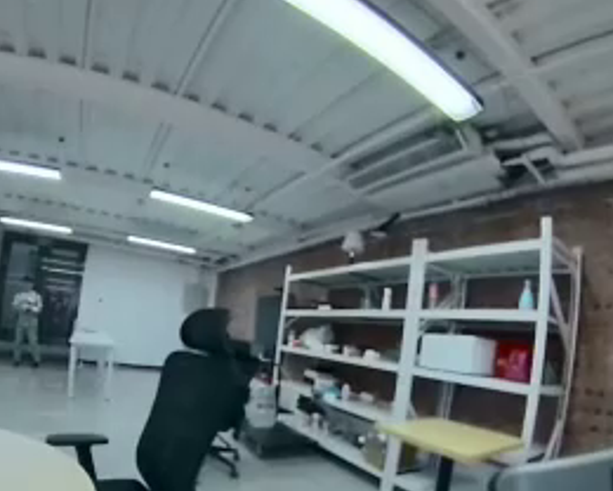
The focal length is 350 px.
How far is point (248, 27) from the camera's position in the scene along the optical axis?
1.962 meters

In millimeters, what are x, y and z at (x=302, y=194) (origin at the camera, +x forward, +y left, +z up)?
(4087, 39, 573)

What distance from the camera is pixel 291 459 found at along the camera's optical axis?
258.2 centimetres

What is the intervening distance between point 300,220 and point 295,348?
1.968m

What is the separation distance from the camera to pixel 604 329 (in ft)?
5.929

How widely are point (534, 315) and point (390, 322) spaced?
1579 mm

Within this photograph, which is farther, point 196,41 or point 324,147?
point 324,147

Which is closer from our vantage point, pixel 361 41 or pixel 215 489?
pixel 361 41

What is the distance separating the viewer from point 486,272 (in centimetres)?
251.0

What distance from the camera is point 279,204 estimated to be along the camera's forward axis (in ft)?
14.554

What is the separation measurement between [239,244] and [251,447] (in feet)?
11.828

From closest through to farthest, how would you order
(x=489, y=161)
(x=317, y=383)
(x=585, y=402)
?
(x=585, y=402) → (x=489, y=161) → (x=317, y=383)

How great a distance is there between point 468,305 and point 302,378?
2.103 metres

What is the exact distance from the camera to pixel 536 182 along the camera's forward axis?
2.372m

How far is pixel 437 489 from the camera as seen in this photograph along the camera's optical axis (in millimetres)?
1416

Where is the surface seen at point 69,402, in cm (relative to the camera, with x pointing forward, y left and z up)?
(325.2, 271.6, -163.6)

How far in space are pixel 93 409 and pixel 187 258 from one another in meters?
3.144

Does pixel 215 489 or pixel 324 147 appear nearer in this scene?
pixel 215 489

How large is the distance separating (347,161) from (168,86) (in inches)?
63.14

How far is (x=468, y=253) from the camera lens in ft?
7.195

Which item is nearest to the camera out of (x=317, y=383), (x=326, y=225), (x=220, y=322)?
(x=220, y=322)

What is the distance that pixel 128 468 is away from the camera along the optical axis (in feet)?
6.407

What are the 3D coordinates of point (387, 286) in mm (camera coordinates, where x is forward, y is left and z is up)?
(3328, -775, -374)
